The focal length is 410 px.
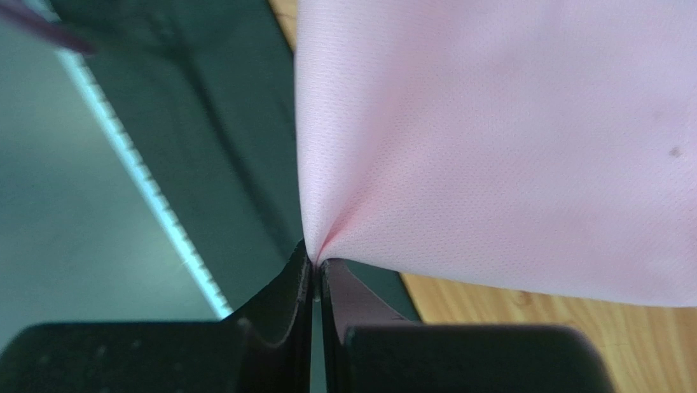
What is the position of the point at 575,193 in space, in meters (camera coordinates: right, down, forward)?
(0.106, -0.001, 0.199)

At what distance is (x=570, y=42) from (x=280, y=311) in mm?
171

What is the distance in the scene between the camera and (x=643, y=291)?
208mm

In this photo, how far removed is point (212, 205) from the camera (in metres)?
0.245

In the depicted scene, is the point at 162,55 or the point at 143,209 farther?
the point at 143,209

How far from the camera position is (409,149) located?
0.179m

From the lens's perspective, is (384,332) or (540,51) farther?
(540,51)

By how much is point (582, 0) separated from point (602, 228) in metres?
0.103

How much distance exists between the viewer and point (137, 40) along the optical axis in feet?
0.702

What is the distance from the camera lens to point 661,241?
0.654ft

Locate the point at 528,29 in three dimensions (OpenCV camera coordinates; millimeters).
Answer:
(76, -71, 179)

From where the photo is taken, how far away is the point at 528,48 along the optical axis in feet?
0.596

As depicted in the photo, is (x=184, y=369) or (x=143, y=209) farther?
(x=143, y=209)

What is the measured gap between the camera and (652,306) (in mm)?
217

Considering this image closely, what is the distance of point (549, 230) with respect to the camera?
0.663ft

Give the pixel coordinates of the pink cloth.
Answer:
[511, 127]

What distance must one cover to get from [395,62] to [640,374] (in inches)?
8.49

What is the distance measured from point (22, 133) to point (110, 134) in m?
0.072
